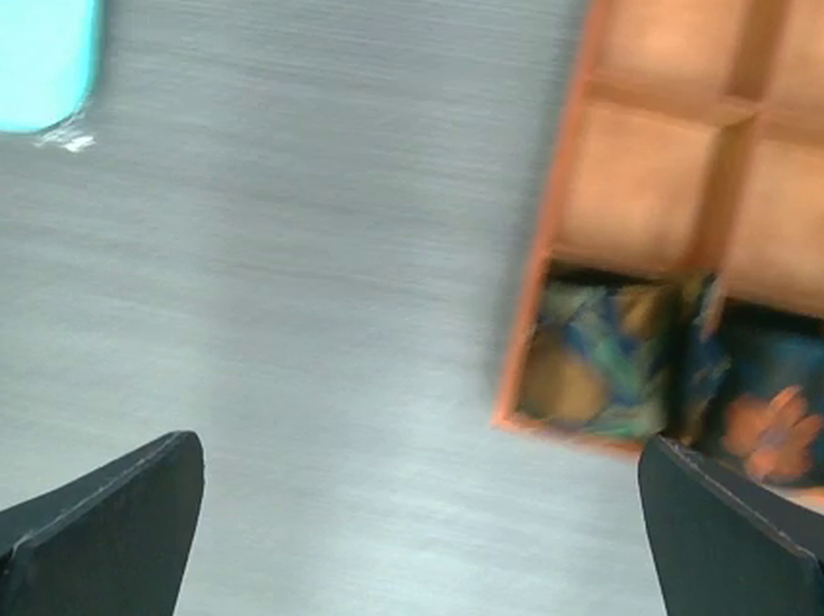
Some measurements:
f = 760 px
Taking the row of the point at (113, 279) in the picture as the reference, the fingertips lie below it.
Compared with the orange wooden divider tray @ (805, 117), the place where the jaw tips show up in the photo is lower.
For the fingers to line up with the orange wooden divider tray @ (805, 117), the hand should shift 176 mm right.
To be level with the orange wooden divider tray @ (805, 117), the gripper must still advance 230 mm.
